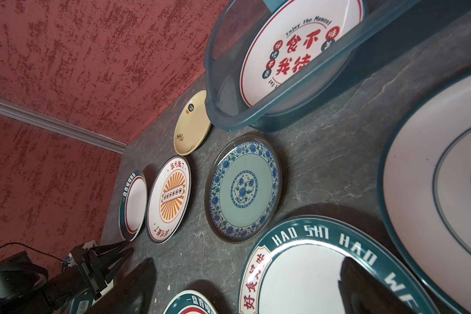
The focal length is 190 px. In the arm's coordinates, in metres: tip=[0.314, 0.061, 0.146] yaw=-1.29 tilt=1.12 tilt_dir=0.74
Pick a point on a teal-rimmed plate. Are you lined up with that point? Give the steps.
Teal-rimmed plate: at (290, 296)
Going straight down, the gripper lands at: (331, 267)
Error right in the image ≈ -0.049 m
Error up in the image ≈ -0.025 m
Image right, in the arm's axes = (cos(yaw), sin(yaw)) = (cos(-1.29), sin(-1.29)) = (0.277, -0.961)
Image up, in the arm's axes = (-sin(yaw), cos(yaw)) = (0.961, 0.277)
Move = error right × image right + error up × image up = -0.049 × (0.277, -0.961) + (-0.025) × (0.961, 0.277) = (-0.038, 0.040) m
Goal = tip + move = (0.314, 0.061) + (-0.038, 0.040) = (0.276, 0.101) m
Distance to move = √((-0.038)² + 0.040²) = 0.055 m
Lined up (within 0.02 m)? 0.055 ≥ 0.02, so no
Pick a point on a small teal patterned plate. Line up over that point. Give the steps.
Small teal patterned plate: at (243, 186)
Going straight down, the gripper lands at: (331, 267)
Error right in the image ≈ -0.111 m
Error up in the image ≈ 0.104 m
Image right, in the arm's axes = (cos(yaw), sin(yaw)) = (cos(-1.29), sin(-1.29)) = (0.277, -0.961)
Image up, in the arm's axes = (-sin(yaw), cos(yaw)) = (0.961, 0.277)
Move = error right × image right + error up × image up = -0.111 × (0.277, -0.961) + 0.104 × (0.961, 0.277) = (0.069, 0.135) m
Goal = tip + move = (0.314, 0.061) + (0.069, 0.135) = (0.383, 0.196) m
Distance to move = √(0.069² + 0.135²) = 0.152 m
Lined up before moving (within 0.02 m)? 0.152 ≥ 0.02, so no
